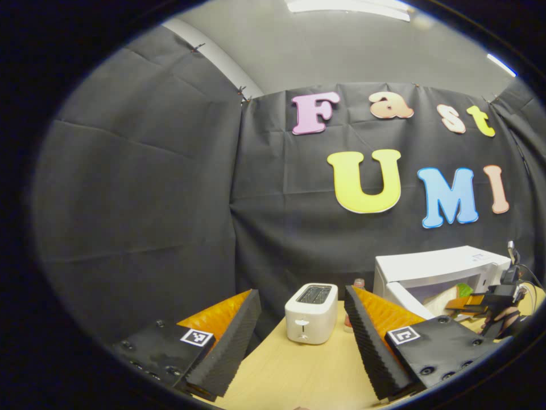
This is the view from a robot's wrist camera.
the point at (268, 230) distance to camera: 84 centimeters
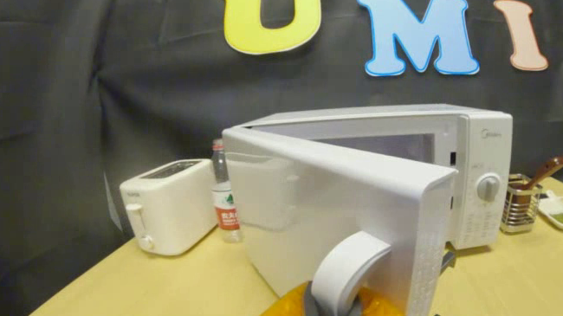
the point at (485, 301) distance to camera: 26 centimeters
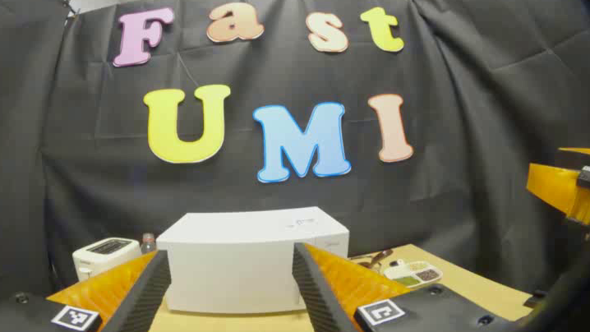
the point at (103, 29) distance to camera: 87 centimeters
